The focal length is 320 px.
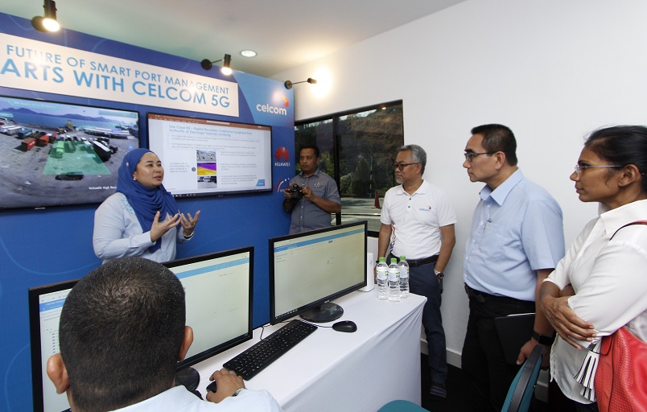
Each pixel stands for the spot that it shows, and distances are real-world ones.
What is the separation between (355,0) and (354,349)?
2492mm

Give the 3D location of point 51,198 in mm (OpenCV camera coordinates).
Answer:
(-1828, -51, 2135)

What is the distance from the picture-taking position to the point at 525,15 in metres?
2.23

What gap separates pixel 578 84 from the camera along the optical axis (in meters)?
2.05

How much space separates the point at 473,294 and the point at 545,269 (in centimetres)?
41

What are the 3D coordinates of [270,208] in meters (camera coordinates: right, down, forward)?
(-0.58, 0.02, 3.49)

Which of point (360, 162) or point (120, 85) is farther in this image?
point (360, 162)

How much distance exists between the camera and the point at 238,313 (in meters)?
1.26

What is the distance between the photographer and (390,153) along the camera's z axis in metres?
3.24

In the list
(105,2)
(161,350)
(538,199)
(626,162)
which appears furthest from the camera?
(105,2)

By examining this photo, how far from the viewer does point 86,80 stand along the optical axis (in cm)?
230

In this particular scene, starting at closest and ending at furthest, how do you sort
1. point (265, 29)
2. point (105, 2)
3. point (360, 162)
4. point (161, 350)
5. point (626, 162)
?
point (161, 350) → point (626, 162) → point (105, 2) → point (265, 29) → point (360, 162)

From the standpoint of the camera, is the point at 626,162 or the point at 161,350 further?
the point at 626,162

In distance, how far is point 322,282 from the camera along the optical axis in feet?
5.38

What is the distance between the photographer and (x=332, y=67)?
3.55 metres

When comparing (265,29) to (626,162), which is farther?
(265,29)

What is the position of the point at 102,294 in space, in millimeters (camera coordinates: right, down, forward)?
(-428, 171, 616)

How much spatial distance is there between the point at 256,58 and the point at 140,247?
2.68 meters

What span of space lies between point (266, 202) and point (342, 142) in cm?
111

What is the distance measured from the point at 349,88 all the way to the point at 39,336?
3.20m

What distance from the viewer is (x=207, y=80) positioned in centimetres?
299

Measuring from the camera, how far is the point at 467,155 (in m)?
1.85

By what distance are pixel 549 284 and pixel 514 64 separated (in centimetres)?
172
